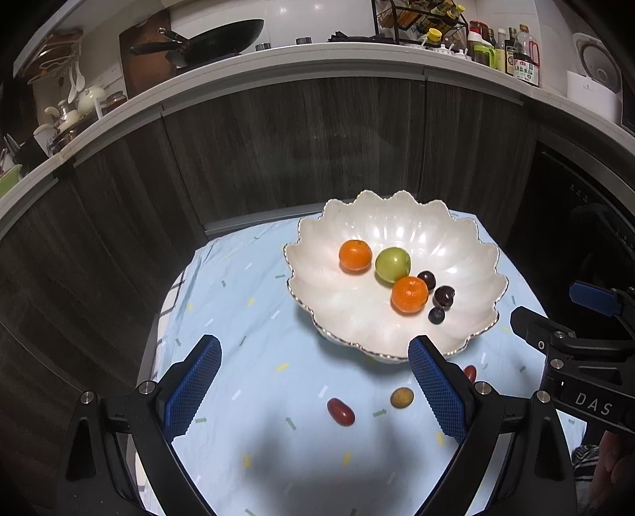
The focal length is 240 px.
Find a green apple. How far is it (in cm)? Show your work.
Location: (392, 264)
Edges: (375, 275), (408, 254)
Span in the image = √((408 - 375)² + (275 - 254)²) = 39 px
True span ≈ 5.2 cm
Distance = focal length · true span / span in the image = 240 · 5.2 / 39 = 32.0 cm
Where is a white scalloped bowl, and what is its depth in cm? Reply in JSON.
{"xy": [468, 246], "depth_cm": 31.1}
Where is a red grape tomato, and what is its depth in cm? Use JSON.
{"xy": [341, 412], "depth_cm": 20.9}
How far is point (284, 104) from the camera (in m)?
0.422
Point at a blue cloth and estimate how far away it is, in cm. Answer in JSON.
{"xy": [237, 310], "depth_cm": 32.6}
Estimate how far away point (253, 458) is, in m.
0.185
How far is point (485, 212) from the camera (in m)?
0.657
